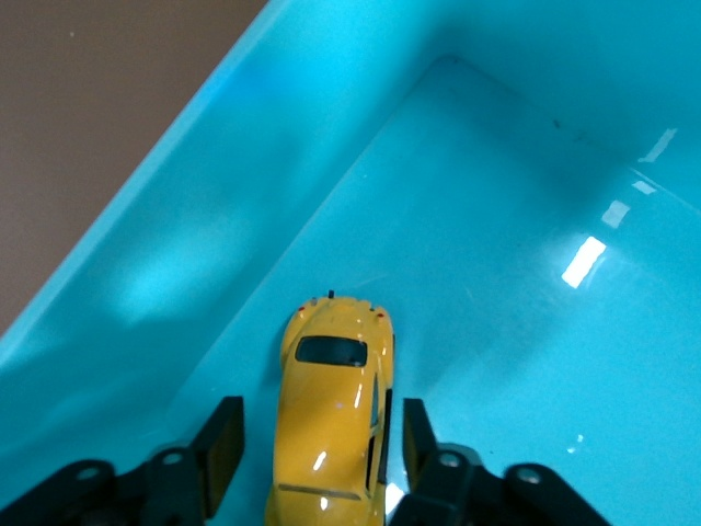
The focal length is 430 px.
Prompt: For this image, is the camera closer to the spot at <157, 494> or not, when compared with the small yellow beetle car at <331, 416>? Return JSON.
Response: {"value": true}

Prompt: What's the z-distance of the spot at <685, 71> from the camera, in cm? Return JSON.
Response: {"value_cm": 13.3}

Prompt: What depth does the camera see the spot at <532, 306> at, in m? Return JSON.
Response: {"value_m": 0.178}

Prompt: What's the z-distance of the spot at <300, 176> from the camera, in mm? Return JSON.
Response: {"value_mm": 159}

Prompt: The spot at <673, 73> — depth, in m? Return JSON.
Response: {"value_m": 0.135}

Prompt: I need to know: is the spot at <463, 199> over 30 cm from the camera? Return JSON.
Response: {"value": false}

